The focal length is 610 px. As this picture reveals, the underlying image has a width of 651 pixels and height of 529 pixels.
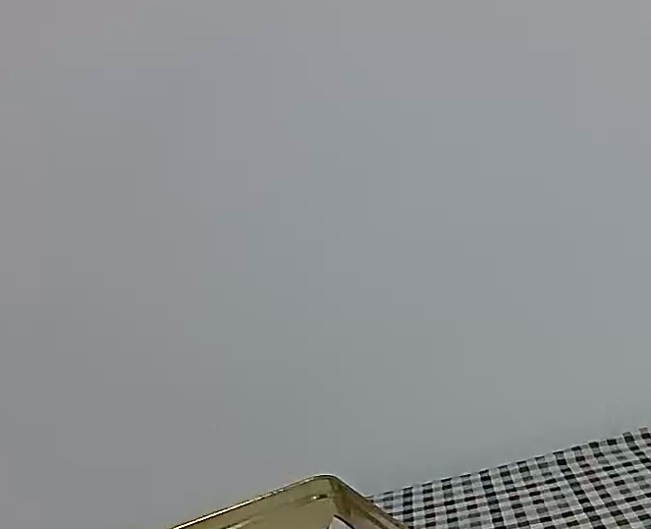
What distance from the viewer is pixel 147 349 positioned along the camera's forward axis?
0.41m

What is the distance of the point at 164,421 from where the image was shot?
1.354 feet

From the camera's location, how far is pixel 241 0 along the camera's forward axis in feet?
1.28

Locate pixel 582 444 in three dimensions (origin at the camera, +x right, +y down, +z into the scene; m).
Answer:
(0.189, 0.128, 0.399)

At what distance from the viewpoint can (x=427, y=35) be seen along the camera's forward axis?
38.8cm

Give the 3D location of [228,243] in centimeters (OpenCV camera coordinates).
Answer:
(-6.5, -1.6, 40.5)

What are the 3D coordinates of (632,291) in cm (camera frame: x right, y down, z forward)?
(21.7, 1.1, 39.4)

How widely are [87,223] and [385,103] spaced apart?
0.22 m

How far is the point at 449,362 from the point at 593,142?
186 millimetres

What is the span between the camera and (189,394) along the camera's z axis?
41.1 centimetres

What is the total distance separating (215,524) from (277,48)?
300 millimetres

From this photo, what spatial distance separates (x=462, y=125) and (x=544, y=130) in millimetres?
56

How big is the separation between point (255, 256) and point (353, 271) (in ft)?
0.22

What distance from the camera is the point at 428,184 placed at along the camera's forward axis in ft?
1.30

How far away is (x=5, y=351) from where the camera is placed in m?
0.42

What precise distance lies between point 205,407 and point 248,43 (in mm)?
251

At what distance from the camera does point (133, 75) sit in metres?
0.40

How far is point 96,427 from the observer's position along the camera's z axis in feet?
1.36
